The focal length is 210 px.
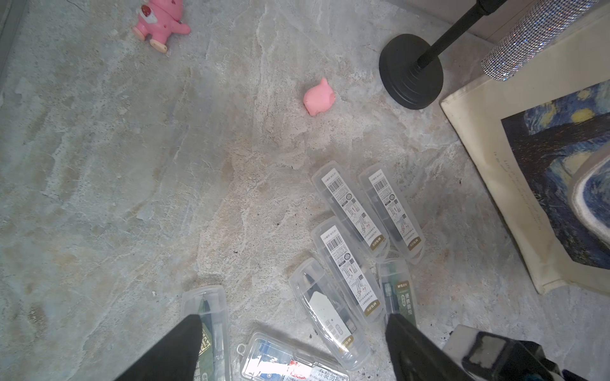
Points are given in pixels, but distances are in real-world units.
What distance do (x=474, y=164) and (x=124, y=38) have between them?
0.52 meters

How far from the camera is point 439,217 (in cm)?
32.7

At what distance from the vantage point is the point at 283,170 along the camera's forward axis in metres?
0.27

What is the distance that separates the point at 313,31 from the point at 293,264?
1.007 feet

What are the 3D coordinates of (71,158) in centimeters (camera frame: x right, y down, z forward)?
(-22.6, -4.0, 21.4)

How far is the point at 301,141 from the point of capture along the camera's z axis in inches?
11.11

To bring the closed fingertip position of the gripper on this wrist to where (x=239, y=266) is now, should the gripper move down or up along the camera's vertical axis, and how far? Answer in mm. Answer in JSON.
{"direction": "down", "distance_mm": 20}

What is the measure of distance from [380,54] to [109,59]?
14.14 inches

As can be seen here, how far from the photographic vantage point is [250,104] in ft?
0.89

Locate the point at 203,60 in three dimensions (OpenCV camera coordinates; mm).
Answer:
(-114, -160, 261)

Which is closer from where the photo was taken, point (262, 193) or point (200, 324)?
point (200, 324)

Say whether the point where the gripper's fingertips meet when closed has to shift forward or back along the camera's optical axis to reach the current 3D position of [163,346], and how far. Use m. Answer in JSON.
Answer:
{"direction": "back", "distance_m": 0.024}

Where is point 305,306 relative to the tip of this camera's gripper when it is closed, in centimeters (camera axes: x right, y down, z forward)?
(1.1, 6.9, 15.9)

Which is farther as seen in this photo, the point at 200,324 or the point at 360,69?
the point at 360,69

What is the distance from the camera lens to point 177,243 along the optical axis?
0.754 feet

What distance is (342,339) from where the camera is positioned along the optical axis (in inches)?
10.14

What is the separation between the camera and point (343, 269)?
26.1 centimetres

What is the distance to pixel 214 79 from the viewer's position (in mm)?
262

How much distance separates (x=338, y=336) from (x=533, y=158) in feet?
1.10

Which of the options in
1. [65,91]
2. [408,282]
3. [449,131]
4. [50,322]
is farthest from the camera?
[449,131]

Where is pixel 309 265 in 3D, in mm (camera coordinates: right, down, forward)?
(17, 75, 262)

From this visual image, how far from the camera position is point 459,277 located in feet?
1.06

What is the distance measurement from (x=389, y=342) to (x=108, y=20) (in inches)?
14.99

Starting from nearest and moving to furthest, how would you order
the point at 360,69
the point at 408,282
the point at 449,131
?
1. the point at 408,282
2. the point at 360,69
3. the point at 449,131

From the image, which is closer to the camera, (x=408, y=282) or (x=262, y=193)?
(x=262, y=193)

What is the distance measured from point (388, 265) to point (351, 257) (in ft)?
0.20

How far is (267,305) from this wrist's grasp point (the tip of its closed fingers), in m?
0.17
